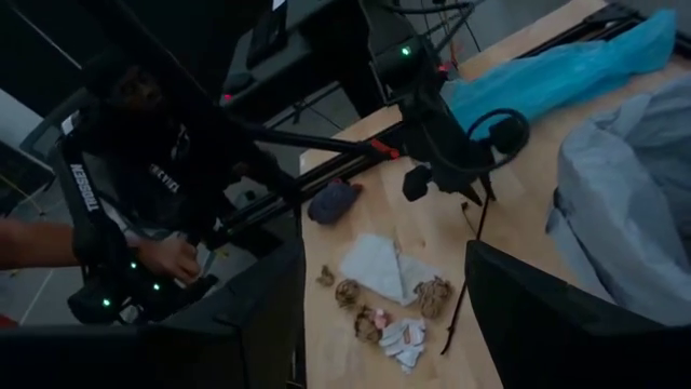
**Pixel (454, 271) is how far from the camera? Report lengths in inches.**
20.6

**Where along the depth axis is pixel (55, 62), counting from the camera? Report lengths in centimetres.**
246.0

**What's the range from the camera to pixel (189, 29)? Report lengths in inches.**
85.2

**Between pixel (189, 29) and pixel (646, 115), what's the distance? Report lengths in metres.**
2.455

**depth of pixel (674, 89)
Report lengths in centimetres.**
26.5

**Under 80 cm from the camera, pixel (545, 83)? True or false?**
True

